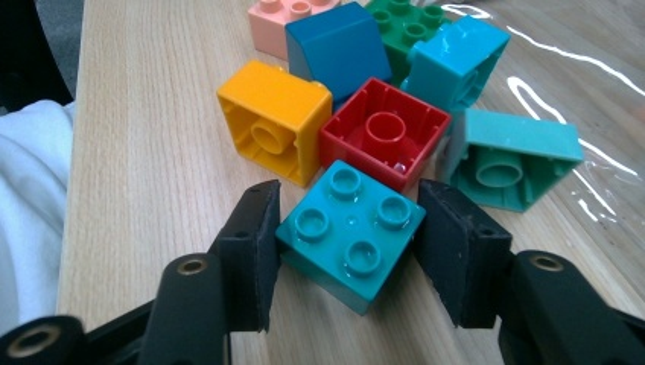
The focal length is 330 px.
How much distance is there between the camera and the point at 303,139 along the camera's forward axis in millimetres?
100

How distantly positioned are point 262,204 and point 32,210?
0.401ft

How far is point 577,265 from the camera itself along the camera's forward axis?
10.5 cm

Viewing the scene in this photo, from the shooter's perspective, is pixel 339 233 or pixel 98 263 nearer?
pixel 339 233

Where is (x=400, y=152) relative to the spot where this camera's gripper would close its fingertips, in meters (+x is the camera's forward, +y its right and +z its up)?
(-0.008, 0.016, 0.016)

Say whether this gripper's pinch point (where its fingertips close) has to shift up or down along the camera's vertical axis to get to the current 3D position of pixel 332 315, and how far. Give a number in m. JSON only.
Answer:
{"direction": "down", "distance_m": 0.033}

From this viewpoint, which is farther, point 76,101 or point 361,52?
point 76,101

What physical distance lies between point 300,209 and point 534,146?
66mm

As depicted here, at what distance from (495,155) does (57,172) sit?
21.7cm

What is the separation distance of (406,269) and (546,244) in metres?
0.048

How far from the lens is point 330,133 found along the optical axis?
0.108 metres

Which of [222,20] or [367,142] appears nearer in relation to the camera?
[367,142]

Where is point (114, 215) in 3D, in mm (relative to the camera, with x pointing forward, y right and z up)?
(116, -73, -11)

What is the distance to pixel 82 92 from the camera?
148 mm

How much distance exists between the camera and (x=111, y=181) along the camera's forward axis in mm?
123

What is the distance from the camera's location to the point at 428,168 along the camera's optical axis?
0.121m

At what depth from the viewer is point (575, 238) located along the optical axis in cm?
10.9

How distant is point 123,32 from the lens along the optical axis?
170 millimetres

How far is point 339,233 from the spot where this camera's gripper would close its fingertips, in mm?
33

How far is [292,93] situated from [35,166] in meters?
0.161

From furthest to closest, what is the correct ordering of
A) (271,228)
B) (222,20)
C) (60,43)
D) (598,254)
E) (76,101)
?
(60,43) → (222,20) → (76,101) → (598,254) → (271,228)

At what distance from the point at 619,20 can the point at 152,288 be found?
0.245 m

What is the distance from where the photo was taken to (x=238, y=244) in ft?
0.216

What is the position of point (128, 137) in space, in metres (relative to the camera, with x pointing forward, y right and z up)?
(0.134, -0.079, 0.018)

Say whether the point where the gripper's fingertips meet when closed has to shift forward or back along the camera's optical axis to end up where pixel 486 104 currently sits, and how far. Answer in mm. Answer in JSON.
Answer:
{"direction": "forward", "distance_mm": 28}

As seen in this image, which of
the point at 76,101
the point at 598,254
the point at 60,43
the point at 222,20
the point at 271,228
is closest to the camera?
the point at 271,228

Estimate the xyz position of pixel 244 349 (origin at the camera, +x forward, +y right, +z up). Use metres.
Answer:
(0.092, -0.022, -0.047)
